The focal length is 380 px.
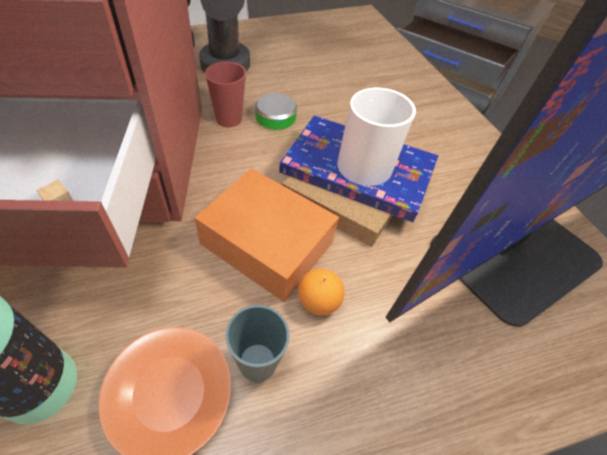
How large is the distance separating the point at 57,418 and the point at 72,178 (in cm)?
29.5

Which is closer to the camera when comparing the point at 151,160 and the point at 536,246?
the point at 151,160

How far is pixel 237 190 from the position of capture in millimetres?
569

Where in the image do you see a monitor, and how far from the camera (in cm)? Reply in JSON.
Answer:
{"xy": [555, 165], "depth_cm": 34.0}

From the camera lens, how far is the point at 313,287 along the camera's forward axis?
1.628ft

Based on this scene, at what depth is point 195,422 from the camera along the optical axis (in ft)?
1.398

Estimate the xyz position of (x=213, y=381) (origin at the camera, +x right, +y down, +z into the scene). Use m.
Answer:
(-0.110, 0.187, 0.453)

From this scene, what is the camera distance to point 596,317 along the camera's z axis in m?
0.578

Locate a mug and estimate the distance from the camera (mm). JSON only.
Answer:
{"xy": [373, 141], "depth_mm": 539}

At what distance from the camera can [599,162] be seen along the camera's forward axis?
0.439m

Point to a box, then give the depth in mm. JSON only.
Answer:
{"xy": [266, 232], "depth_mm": 527}

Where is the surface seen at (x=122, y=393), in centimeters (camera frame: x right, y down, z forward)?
(-21.6, 19.7, 43.3)

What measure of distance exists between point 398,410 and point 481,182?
1.054 feet

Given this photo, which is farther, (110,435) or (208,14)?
(208,14)

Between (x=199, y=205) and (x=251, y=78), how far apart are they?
394 mm

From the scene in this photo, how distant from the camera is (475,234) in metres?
0.358

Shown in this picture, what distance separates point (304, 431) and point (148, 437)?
0.581ft

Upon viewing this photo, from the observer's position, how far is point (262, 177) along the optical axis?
1.937 feet

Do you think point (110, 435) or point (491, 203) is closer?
point (491, 203)

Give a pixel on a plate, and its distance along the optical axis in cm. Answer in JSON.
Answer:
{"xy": [164, 394], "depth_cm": 44.4}

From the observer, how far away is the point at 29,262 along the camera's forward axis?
1.269ft
